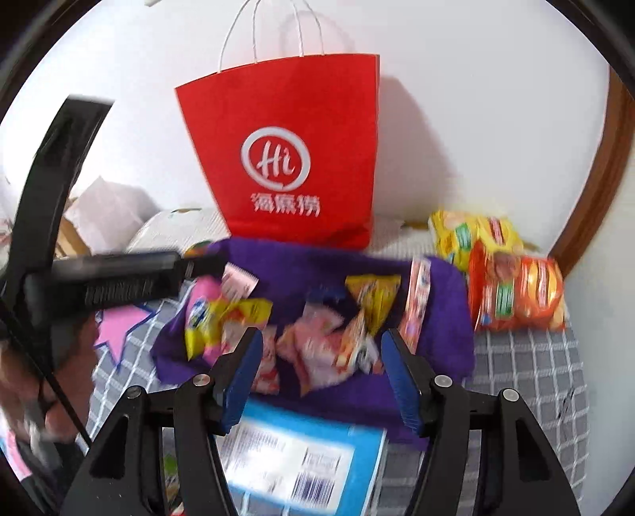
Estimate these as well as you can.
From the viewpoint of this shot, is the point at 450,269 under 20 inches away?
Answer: yes
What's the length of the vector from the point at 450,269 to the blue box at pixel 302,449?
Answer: 10.3 inches
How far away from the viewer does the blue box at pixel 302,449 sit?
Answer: 6.1 inches
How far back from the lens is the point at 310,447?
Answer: 6.1 inches
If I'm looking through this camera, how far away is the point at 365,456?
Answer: 5.8 inches
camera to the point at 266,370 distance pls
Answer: 9.3 inches
